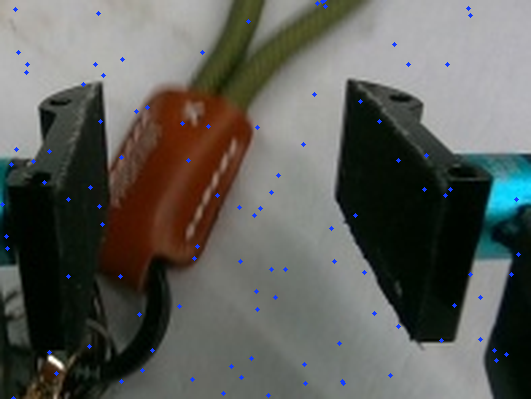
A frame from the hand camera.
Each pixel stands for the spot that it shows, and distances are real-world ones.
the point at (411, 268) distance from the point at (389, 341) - 3.4 centimetres
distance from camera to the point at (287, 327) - 11.4 centimetres
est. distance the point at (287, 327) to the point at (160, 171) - 3.8 centimetres
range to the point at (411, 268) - 8.4 centimetres
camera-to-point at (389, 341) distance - 11.4 centimetres
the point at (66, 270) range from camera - 7.4 centimetres
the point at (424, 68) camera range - 13.2 centimetres
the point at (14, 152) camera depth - 12.1 centimetres
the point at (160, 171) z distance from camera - 11.1 centimetres
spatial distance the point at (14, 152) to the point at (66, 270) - 5.9 centimetres
